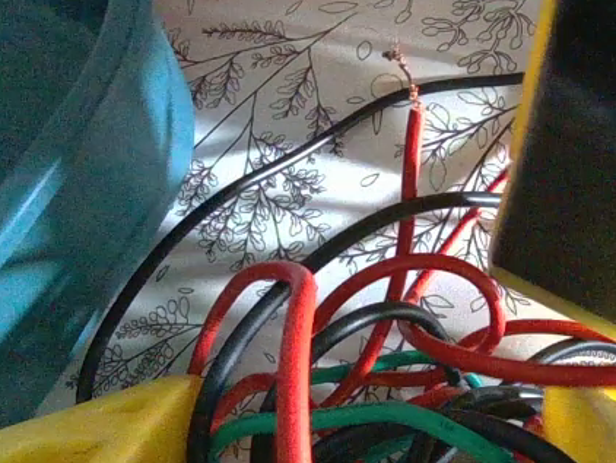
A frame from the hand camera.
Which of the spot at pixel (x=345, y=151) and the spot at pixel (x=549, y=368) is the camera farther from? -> spot at pixel (x=345, y=151)
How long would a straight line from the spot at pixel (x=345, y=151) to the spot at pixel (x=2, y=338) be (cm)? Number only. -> 8.8
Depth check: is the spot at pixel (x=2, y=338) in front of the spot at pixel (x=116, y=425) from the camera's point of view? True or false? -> False
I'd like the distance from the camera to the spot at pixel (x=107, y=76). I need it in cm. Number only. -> 9.0
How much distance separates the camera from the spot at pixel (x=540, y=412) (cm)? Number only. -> 10.1
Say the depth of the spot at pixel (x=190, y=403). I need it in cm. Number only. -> 9.1
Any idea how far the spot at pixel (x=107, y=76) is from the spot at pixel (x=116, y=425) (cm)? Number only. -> 5.1
